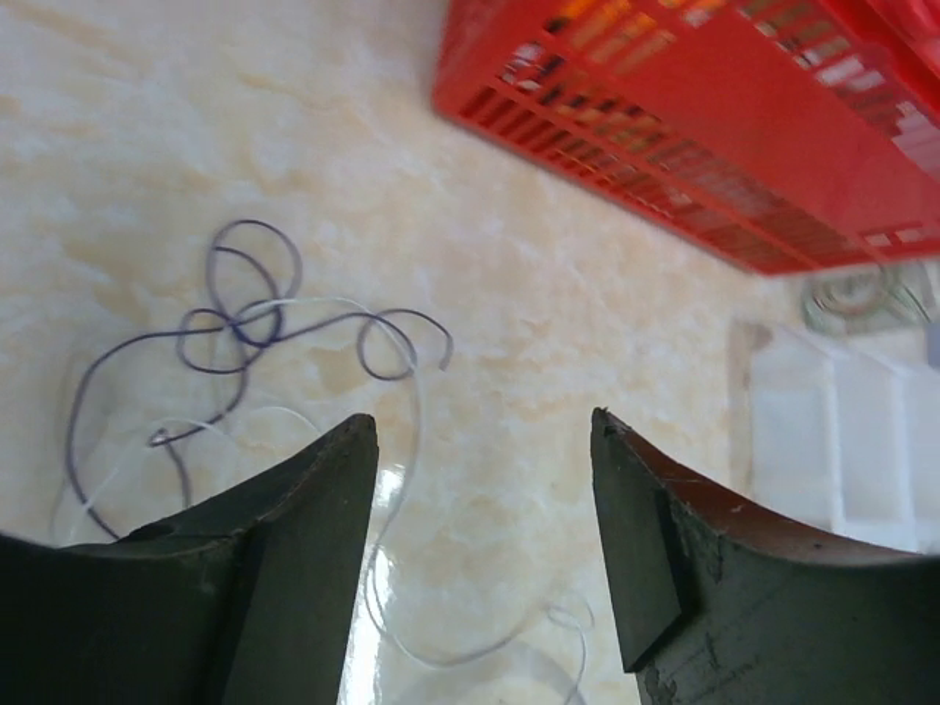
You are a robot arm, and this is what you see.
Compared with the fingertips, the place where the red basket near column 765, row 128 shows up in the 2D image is higher.
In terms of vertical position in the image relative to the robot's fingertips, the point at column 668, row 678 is further down.
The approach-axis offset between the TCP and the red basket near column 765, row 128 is 23.0 cm.
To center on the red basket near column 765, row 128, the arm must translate right.
